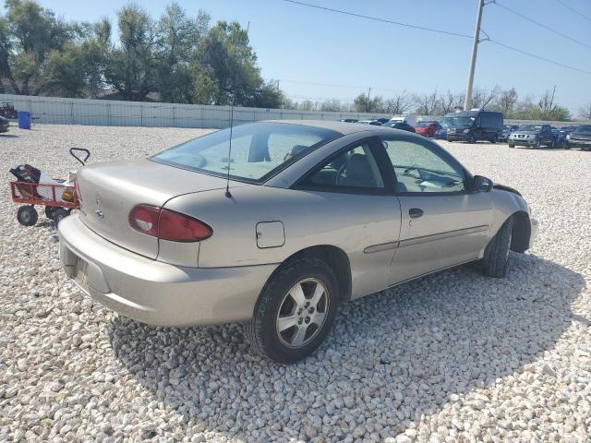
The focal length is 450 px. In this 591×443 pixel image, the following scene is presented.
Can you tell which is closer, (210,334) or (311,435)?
(311,435)

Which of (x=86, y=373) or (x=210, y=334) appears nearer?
(x=86, y=373)

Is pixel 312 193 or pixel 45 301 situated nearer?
pixel 312 193

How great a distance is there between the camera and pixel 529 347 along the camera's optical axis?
11.0 ft

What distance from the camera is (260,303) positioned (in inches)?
105

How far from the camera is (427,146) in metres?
3.88

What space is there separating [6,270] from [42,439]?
252 cm

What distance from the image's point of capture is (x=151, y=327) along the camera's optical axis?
332cm

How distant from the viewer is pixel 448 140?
2794cm

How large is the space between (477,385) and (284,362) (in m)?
1.24

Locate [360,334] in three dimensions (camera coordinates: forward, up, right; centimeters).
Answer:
(340, -86, 49)

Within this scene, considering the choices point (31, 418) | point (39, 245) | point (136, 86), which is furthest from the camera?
point (136, 86)

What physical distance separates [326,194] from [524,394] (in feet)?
5.77

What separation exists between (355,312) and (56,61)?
47.8 m

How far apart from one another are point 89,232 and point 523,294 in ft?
12.7

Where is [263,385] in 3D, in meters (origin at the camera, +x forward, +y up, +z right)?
(2.74, -1.00, -0.19)

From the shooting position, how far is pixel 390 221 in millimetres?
3236

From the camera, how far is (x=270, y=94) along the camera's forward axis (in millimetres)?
52594

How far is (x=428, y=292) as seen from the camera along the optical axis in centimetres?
425

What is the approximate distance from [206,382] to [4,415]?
1.06 m

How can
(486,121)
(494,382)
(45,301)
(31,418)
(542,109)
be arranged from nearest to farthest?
1. (31,418)
2. (494,382)
3. (45,301)
4. (486,121)
5. (542,109)

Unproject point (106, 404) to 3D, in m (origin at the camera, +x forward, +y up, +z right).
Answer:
(2.50, -1.02, -1.05)

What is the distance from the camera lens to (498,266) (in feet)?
15.0
